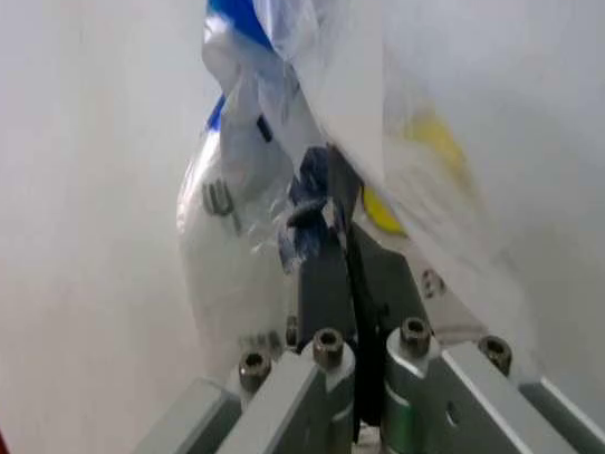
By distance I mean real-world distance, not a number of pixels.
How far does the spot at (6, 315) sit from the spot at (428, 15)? 30.5 inches
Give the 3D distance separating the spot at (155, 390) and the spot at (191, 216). 11.2 inches
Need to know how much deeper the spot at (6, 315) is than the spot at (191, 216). 9.2 inches
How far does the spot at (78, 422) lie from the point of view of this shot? 26.0 inches
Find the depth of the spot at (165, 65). 17.4 inches
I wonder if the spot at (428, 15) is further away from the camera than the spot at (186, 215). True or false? False
